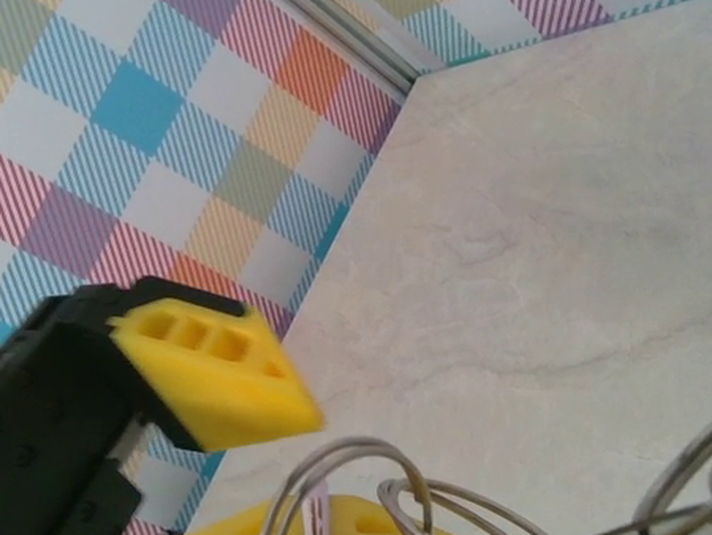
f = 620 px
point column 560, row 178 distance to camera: 56.4 cm
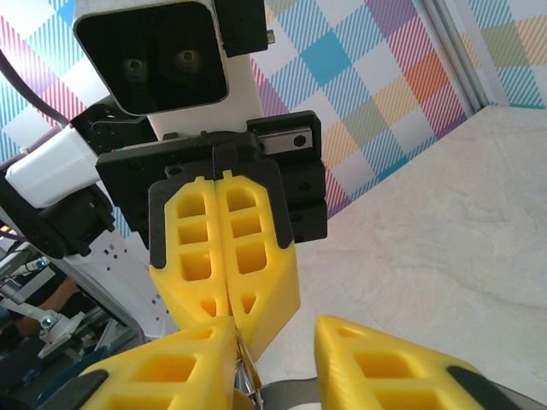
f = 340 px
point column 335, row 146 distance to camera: 81.0 cm
